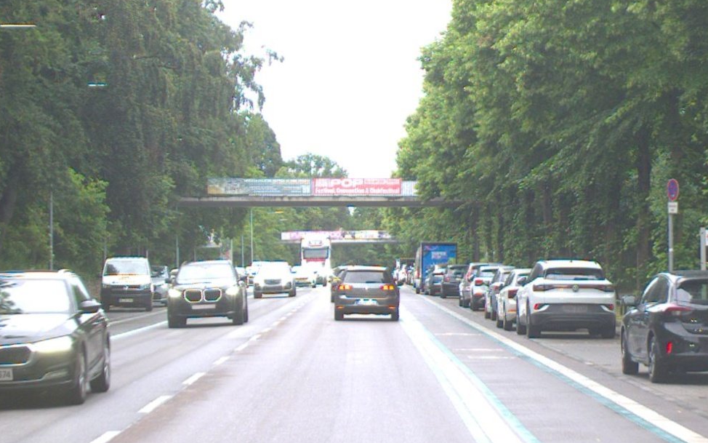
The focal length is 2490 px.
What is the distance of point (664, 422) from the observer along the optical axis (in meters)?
24.6

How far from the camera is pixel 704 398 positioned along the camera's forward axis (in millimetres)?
28470

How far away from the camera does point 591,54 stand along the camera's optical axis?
56.7m

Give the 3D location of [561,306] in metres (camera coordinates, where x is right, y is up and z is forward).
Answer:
(4.25, -1.73, 50.95)

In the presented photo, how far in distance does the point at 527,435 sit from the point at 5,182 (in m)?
54.8

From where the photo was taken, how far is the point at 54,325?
2737 cm

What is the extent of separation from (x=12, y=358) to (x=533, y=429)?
6.58m

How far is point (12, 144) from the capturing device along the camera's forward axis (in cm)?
7735

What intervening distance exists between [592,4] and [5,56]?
3339 centimetres

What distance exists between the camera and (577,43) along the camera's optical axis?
48.8m

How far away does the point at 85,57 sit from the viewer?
7496cm

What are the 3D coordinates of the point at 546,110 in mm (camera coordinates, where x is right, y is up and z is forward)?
(5240, 3000, 67694)

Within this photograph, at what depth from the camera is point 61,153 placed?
77322 mm

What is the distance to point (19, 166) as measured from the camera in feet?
248

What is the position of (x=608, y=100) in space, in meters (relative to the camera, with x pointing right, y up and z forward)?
(6.36, 3.00, 62.38)
